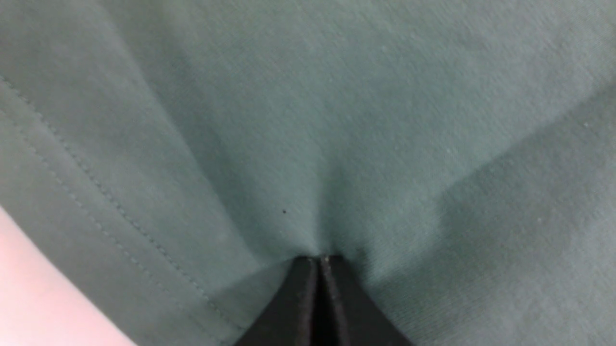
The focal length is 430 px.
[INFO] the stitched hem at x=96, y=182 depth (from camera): 0.109m
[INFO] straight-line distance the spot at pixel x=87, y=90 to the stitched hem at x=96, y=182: 0.023m
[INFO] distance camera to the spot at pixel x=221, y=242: 0.110m
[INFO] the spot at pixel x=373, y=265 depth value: 0.105m
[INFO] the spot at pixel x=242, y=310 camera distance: 0.112m
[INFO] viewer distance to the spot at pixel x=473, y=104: 0.098m
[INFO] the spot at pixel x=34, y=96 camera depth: 0.106m
